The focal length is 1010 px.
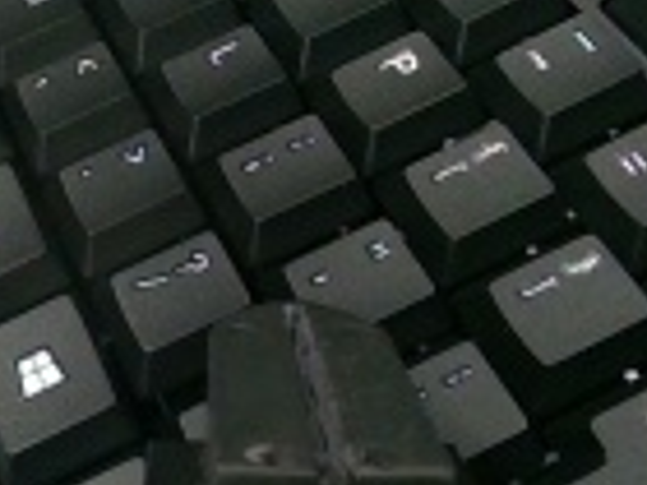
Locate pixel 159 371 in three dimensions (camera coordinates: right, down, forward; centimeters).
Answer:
(-1.9, 1.5, 11.6)

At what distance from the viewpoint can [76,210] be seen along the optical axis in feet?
0.42

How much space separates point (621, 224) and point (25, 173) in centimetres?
7.7

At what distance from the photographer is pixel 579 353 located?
11.2cm

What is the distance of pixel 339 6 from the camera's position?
5.61 inches

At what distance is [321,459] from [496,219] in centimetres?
5.5

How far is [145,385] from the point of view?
116 mm

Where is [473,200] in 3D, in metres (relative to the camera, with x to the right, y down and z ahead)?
(0.017, -0.005, 0.123)

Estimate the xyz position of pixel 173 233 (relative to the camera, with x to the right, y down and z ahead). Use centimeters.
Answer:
(-2.0, -0.1, 12.9)

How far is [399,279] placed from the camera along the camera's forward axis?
4.66 inches

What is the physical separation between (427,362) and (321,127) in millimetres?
36

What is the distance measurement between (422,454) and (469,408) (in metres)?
0.04

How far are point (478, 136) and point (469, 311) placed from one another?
0.90 inches

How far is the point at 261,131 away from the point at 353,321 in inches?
1.66

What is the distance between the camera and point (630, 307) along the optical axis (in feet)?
0.37

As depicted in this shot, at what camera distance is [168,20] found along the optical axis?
0.14 m

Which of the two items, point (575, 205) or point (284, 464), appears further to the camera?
point (575, 205)

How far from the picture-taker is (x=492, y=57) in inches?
5.47

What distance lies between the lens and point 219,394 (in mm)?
83
